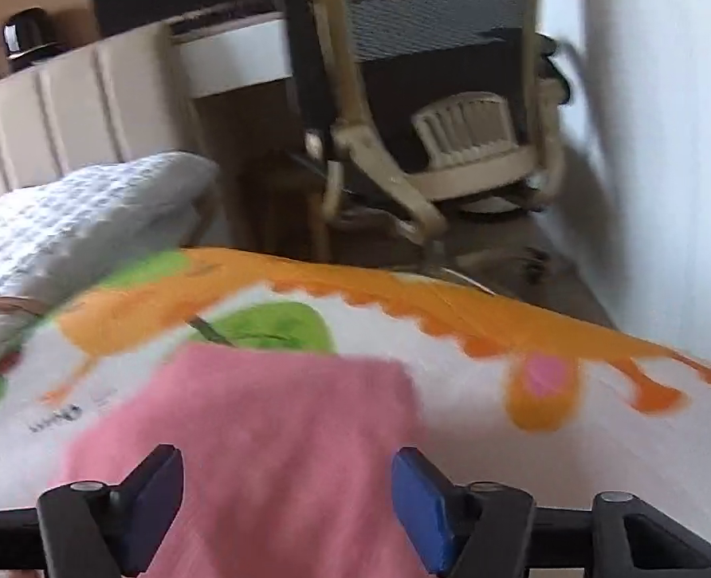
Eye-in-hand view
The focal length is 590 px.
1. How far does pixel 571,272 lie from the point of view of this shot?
1.48 m.
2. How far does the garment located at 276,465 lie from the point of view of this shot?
0.22 m.
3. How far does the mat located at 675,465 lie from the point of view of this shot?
0.23 m.
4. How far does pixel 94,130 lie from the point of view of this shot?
1.39 m.
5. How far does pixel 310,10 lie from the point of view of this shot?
0.86 m.
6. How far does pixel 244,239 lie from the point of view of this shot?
1.72 m.
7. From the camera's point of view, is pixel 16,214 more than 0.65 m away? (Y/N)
Y.
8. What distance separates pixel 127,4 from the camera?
1.60 m.
